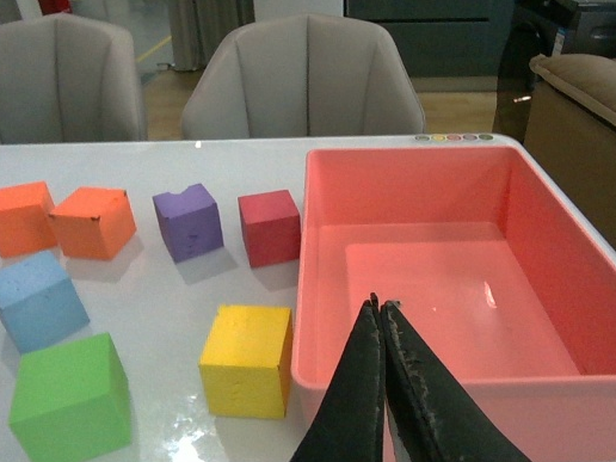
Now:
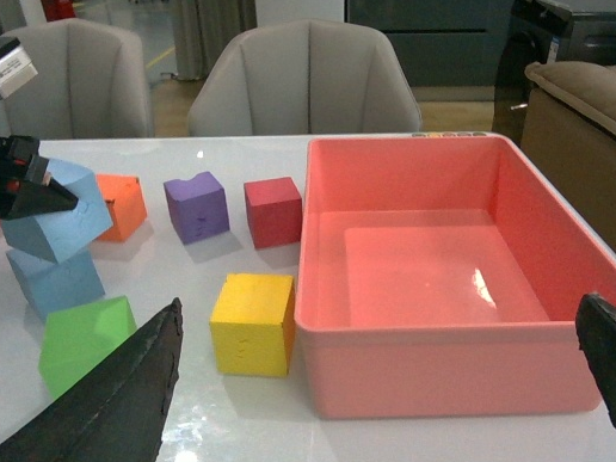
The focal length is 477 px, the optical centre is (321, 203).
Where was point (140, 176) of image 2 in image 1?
[128, 188]
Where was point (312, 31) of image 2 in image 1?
[310, 27]
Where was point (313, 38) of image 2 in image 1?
[311, 34]
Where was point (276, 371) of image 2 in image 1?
[272, 414]
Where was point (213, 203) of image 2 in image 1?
[205, 219]
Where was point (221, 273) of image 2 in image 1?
[214, 297]
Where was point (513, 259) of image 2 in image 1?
[526, 279]
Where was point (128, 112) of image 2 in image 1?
[118, 113]
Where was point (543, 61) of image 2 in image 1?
[548, 53]
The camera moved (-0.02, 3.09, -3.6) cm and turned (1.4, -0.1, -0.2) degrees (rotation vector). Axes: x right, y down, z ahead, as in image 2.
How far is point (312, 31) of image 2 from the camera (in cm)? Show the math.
In image 1: (310, 27)
Lens distortion: small
Corrected for the turn = (310, 27) rotated by (-1.4, 0.1, 0.2) degrees = (312, 40)
Shift in y = 40 - 31 = 9 px, too small to triangulate
Estimated depth ≈ 100.0 cm
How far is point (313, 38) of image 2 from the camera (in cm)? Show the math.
In image 1: (311, 34)
Lens distortion: small
Corrected for the turn = (311, 34) rotated by (-1.4, 0.1, 0.2) degrees = (312, 47)
Shift in y = 47 - 38 = 9 px, too small to triangulate
Estimated depth ≈ 100.0 cm
